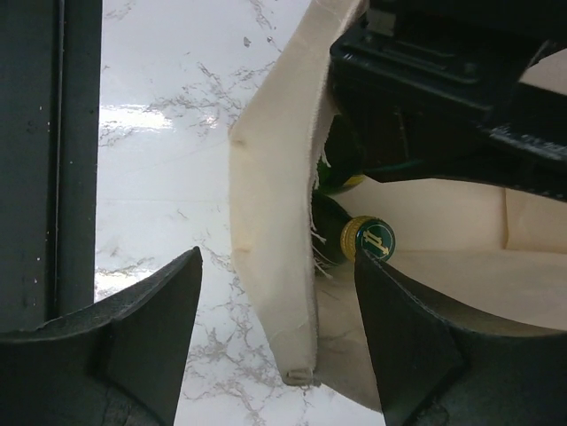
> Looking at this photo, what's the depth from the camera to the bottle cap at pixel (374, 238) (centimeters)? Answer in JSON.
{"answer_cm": 18.5}
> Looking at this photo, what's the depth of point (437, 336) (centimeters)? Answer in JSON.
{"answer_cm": 7.2}
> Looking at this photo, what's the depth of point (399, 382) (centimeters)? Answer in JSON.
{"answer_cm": 9.6}
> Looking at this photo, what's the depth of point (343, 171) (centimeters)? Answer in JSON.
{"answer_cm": 25.4}
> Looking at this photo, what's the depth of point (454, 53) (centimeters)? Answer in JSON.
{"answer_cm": 9.5}
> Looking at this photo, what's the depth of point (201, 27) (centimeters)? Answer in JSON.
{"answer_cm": 34.9}
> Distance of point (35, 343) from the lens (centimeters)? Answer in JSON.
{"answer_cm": 5.5}
